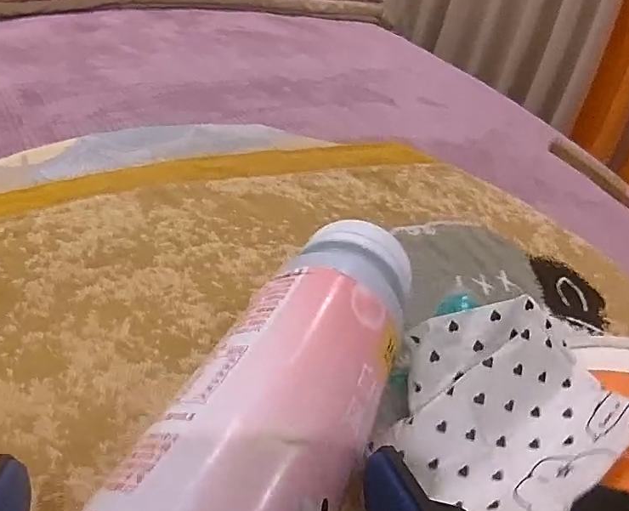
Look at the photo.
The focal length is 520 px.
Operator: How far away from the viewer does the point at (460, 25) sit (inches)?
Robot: 86.8 in.
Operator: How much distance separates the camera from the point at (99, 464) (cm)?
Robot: 12.7 cm.
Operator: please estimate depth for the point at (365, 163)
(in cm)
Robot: 29.6 cm.
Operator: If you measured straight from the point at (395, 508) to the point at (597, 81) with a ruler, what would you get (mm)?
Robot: 2175 mm.
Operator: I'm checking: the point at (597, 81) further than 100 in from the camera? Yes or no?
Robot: No.
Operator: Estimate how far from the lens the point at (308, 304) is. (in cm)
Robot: 13.3 cm.
